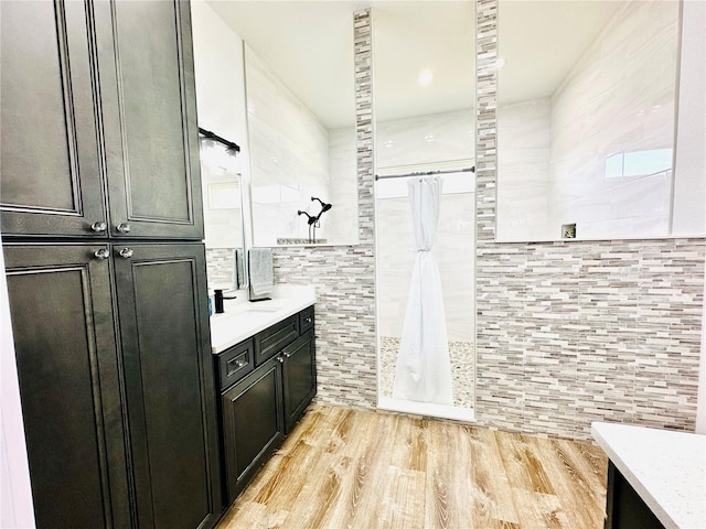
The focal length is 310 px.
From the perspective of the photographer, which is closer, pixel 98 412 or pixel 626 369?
pixel 98 412

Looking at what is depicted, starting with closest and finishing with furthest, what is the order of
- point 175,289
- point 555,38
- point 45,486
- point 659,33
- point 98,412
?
point 45,486 → point 98,412 → point 175,289 → point 659,33 → point 555,38

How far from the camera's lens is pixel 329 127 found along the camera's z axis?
12.6 ft

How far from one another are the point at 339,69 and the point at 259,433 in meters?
2.80

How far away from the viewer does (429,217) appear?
7.86 feet

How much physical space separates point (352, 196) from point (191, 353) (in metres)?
2.95

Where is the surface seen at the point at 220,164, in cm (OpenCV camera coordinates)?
(-91, -68, 211)

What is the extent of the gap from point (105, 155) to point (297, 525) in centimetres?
167

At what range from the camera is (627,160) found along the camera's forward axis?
211cm

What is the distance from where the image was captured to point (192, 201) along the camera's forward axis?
1234mm

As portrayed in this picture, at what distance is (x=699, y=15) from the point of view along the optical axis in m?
1.60

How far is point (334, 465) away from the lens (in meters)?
1.80

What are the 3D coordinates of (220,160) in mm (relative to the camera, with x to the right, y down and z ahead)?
(-910, -713, 2111)

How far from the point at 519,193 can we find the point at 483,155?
1605 mm

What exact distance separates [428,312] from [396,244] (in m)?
1.57

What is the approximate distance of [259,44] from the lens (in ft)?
7.70

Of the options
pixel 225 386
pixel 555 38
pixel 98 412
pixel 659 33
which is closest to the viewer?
pixel 98 412

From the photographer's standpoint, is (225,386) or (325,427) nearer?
(225,386)

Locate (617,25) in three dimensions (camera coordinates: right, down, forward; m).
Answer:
(1.79, -1.62, 2.10)

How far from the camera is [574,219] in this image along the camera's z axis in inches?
111

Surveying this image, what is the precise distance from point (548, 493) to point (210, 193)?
8.45ft

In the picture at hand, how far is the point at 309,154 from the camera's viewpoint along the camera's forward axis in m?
3.45

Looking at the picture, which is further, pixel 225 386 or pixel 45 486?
pixel 225 386
